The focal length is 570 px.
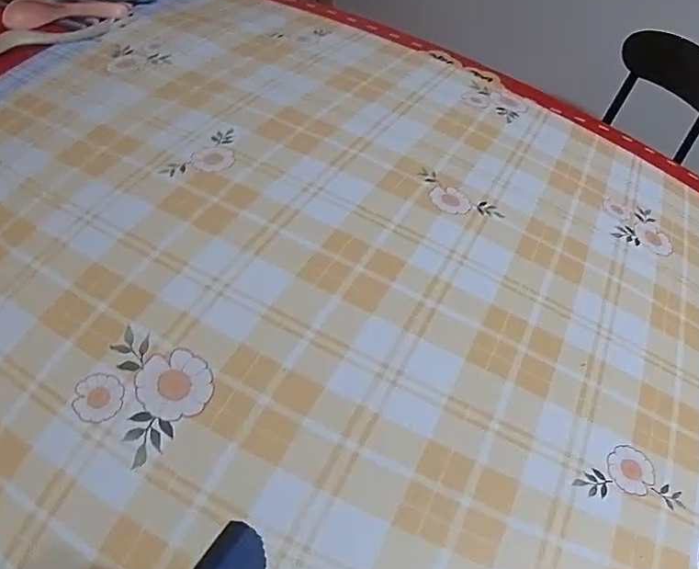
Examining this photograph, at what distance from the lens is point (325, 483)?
0.240 meters

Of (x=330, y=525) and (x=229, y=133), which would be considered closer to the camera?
(x=330, y=525)

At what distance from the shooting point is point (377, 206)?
0.375 meters

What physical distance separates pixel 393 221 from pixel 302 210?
5.9 cm

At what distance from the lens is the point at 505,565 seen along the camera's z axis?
22.2cm

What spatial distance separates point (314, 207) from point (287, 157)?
5.6cm

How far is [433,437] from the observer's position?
264 mm

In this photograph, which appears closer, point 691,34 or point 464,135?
point 464,135

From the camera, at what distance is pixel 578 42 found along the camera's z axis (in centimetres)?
116.2

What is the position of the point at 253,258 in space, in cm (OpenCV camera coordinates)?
(-5.6, -1.6, 32.5)

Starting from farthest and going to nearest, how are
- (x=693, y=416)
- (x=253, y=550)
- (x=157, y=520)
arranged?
(x=693, y=416) → (x=157, y=520) → (x=253, y=550)

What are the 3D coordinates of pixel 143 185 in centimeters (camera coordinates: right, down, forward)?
(-13.8, -6.8, 35.5)

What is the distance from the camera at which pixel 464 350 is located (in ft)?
0.995

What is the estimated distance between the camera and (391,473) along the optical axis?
0.811 ft

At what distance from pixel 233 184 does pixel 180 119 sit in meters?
0.093

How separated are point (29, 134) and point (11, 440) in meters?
0.256

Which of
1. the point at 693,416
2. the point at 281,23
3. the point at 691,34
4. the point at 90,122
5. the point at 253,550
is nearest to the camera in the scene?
the point at 253,550

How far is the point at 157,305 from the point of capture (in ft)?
0.957

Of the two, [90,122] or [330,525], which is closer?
[330,525]

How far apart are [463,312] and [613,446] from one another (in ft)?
0.375

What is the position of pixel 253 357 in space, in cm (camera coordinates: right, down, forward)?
(-4.8, 3.5, 28.0)

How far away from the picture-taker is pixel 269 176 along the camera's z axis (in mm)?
379

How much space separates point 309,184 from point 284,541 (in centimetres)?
23.5
